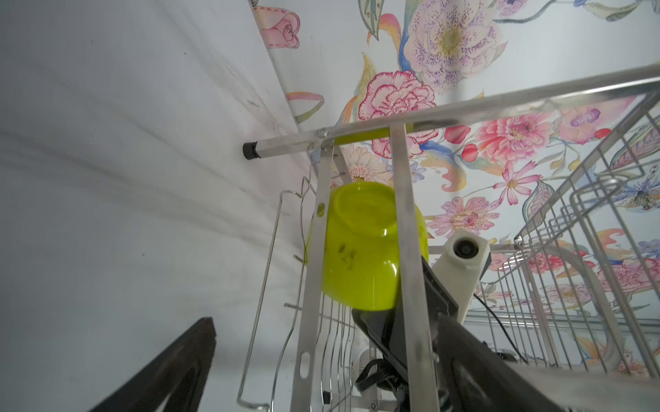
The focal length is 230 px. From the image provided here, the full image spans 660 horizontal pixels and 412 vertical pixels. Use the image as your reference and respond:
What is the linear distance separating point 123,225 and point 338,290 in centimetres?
13.7

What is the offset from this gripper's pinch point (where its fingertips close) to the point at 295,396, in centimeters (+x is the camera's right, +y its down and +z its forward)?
(-1.7, 5.3, 3.7)

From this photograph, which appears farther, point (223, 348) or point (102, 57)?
point (223, 348)

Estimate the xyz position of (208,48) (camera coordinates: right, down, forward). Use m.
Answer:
(-0.101, -0.122, 0.197)

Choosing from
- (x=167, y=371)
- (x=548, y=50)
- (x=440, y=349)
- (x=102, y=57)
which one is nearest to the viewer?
(x=167, y=371)

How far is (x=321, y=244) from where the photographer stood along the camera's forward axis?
0.170 meters

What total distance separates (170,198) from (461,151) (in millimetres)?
447

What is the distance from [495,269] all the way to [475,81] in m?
0.542

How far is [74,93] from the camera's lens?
111 millimetres

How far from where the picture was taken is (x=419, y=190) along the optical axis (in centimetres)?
50.0

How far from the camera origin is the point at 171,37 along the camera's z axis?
0.534 ft

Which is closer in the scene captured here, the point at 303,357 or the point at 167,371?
the point at 167,371

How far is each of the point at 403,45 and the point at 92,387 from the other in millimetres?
410

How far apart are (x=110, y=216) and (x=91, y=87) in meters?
0.062

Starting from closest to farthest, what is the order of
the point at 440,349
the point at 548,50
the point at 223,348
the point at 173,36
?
1. the point at 440,349
2. the point at 173,36
3. the point at 223,348
4. the point at 548,50

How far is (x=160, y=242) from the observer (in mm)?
145

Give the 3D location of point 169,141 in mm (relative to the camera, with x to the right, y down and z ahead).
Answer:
(-106, -37, 156)

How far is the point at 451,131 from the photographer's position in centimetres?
39.7

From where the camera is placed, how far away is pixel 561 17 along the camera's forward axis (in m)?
0.275

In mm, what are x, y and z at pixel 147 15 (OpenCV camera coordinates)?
(-115, -111, 148)

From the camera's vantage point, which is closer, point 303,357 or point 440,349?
point 440,349

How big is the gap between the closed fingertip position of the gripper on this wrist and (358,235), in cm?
8.4

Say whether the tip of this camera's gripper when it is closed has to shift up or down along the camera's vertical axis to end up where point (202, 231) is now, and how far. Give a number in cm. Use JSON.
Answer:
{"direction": "up", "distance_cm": 2.9}

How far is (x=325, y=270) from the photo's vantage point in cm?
17.1

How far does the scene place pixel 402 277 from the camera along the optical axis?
0.436 ft

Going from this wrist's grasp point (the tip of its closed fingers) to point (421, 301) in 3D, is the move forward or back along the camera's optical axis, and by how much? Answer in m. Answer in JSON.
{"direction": "forward", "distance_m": 0.030}

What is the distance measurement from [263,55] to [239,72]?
6.5cm
